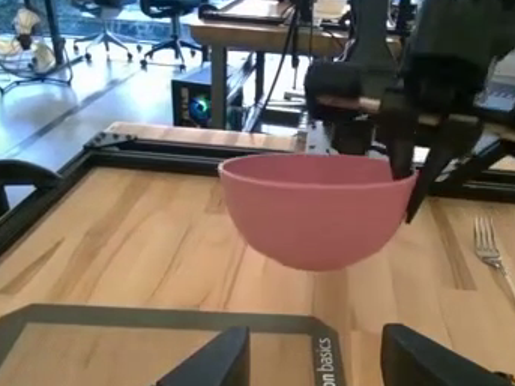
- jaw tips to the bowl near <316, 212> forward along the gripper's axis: 8.5 in
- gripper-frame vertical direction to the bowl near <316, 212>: down
